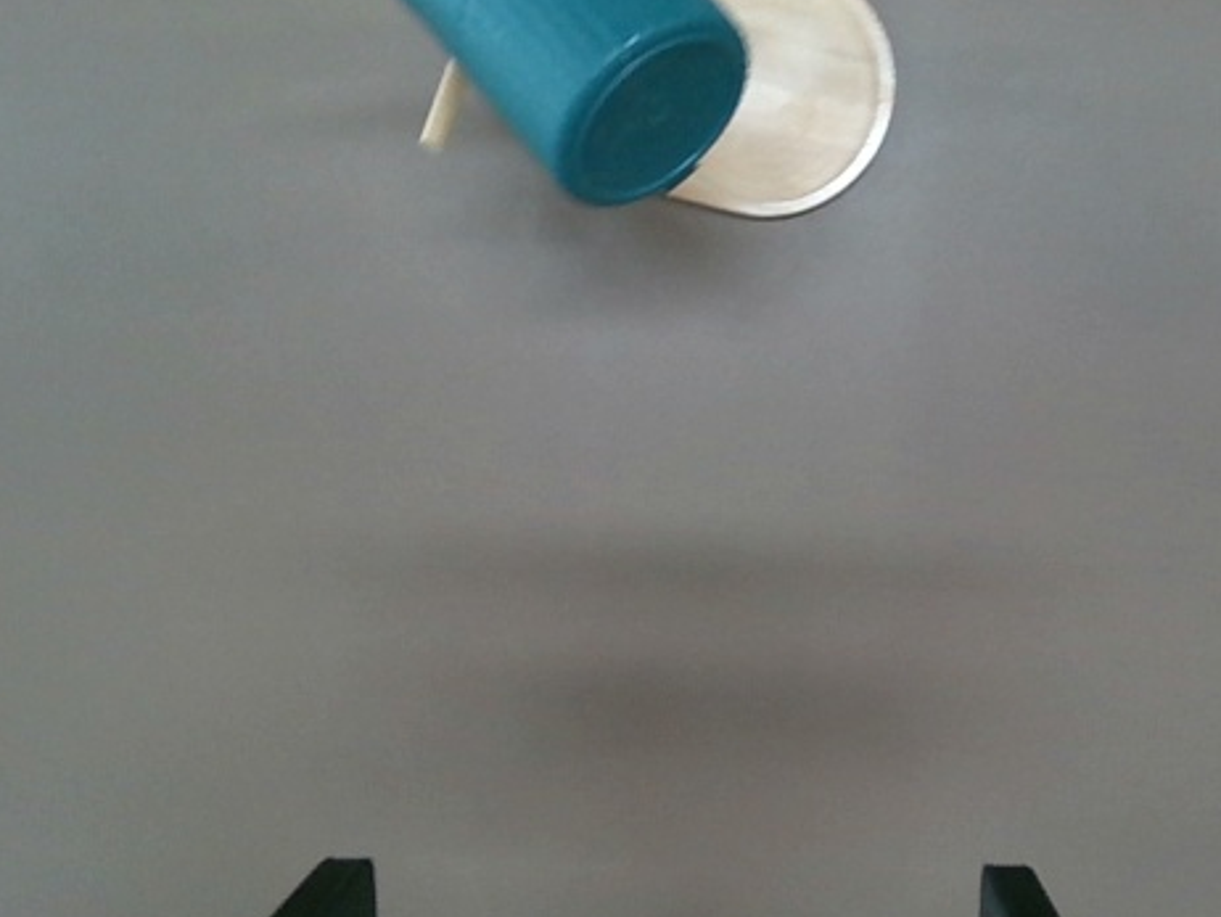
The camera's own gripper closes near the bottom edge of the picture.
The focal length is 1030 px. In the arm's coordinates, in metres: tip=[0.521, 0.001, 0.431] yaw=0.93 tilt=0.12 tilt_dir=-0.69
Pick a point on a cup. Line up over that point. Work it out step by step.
Cup: pixel (569, 25)
Going straight down, the gripper lands at: (734, 447)
Error right in the image ≈ -0.039 m
Error up in the image ≈ 0.169 m
Image right, in the arm's axes = (cos(yaw), sin(yaw)) = (cos(0.93), sin(0.93)) = (0.598, 0.802)
Image up, in the arm's axes = (-sin(yaw), cos(yaw)) = (-0.802, 0.598)
Move = error right · image right + error up · image up = -0.039 · (0.598, 0.802) + 0.169 · (-0.802, 0.598) = (-0.159, 0.070) m
New position = tip + move = (0.521, 0.001) + (-0.159, 0.070) = (0.362, 0.071) m
Distance to move = √((-0.159)² + 0.070²) = 0.174 m
Lined up already (within 0.02 m)? 0.174 ≥ 0.02, so no
